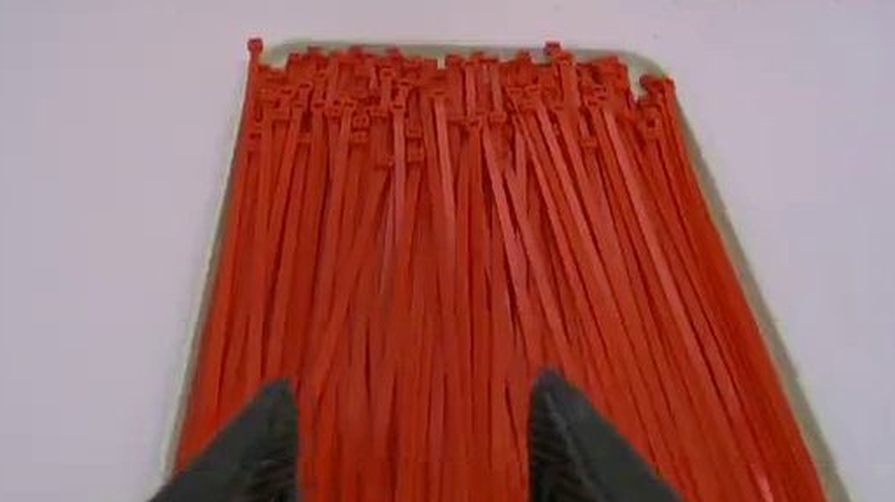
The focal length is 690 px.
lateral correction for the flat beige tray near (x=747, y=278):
right
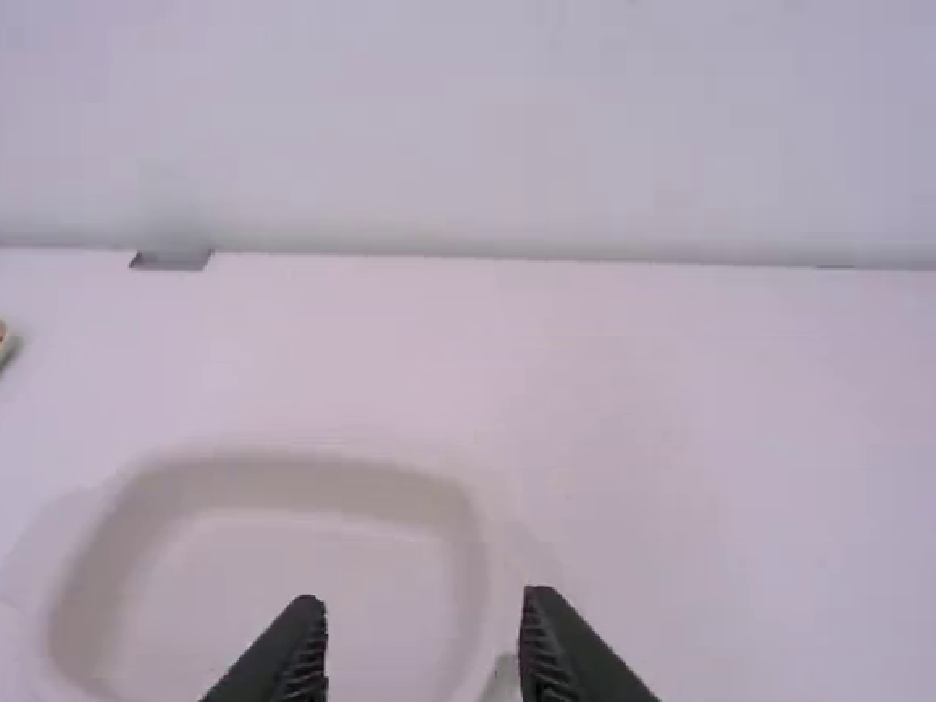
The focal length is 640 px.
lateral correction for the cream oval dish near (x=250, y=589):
left
